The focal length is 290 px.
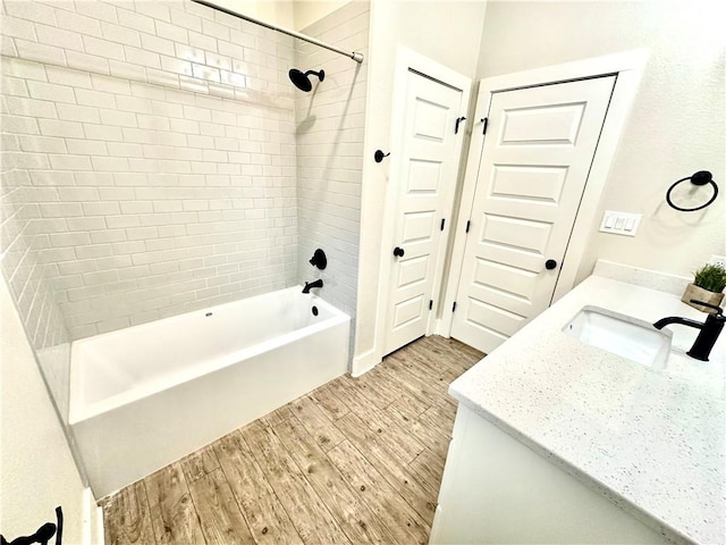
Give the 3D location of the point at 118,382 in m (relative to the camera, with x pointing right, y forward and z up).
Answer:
(-1.43, 1.68, -0.64)

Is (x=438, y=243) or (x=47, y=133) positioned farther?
(x=438, y=243)

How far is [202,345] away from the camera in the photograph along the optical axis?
79.0 inches

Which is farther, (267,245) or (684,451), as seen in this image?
(267,245)

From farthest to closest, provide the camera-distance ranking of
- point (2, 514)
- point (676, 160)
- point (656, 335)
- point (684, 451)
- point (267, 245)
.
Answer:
point (267, 245)
point (676, 160)
point (656, 335)
point (684, 451)
point (2, 514)

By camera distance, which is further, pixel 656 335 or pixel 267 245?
pixel 267 245

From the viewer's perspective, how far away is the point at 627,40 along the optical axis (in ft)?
4.76

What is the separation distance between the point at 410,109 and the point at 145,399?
2003 millimetres

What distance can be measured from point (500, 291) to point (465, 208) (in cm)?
69

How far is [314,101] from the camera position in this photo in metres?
1.85

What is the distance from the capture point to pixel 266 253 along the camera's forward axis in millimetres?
2227

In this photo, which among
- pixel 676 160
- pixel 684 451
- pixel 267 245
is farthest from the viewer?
pixel 267 245

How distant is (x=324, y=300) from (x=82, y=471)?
4.75 ft

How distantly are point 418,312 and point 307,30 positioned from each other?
2.12 metres

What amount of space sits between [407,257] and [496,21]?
1612mm

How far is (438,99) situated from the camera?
1813 mm

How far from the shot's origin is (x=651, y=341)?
1.23 metres

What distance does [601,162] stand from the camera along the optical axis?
5.25 ft

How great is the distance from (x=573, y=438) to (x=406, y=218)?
1513mm

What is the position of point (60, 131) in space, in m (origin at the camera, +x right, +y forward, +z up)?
(-1.43, 1.36, 0.67)

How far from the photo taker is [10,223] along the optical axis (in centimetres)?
110

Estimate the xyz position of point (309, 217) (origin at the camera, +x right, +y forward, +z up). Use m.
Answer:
(-0.41, 2.15, 0.41)

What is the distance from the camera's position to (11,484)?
0.56 metres
